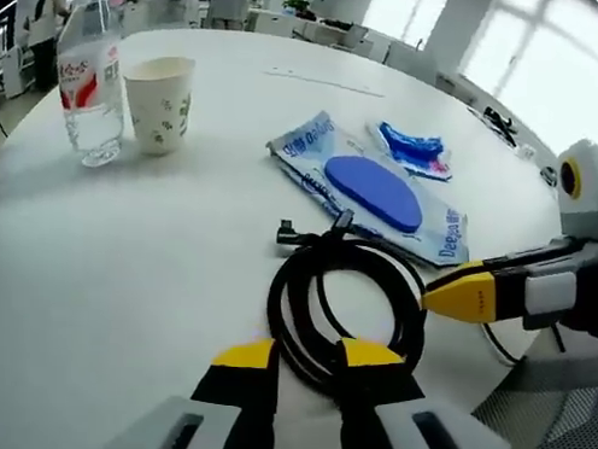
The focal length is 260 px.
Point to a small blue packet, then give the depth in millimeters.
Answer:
(411, 150), 328 millimeters

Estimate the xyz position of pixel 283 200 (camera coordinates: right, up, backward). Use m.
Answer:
(-0.013, 0.020, -0.213)

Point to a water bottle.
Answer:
[91,81]

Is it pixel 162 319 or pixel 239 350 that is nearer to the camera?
pixel 239 350

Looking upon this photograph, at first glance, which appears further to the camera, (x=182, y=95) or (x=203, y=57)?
(x=203, y=57)

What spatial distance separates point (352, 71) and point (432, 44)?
2.987 metres

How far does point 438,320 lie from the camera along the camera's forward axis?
0.174 meters

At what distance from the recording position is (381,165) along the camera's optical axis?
274 millimetres

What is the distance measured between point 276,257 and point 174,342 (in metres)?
0.089

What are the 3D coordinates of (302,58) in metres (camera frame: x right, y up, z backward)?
(0.005, 0.462, -0.601)

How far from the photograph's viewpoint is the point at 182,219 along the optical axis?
6.83 inches

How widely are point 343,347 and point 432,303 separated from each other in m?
0.070

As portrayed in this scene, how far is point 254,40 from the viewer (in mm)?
679

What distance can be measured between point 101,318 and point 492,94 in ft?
10.135

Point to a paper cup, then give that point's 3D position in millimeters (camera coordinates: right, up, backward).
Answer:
[159,103], at (-112, 97, -165)

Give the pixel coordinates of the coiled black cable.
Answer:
(343,304)

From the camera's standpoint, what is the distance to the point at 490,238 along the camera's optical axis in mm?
278

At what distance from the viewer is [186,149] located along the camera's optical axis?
0.742ft

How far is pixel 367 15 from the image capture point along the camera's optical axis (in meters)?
3.303

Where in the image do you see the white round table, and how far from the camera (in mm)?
[95,304], 114 mm

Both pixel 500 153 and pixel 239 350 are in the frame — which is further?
pixel 500 153

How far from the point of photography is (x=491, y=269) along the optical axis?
0.428 ft
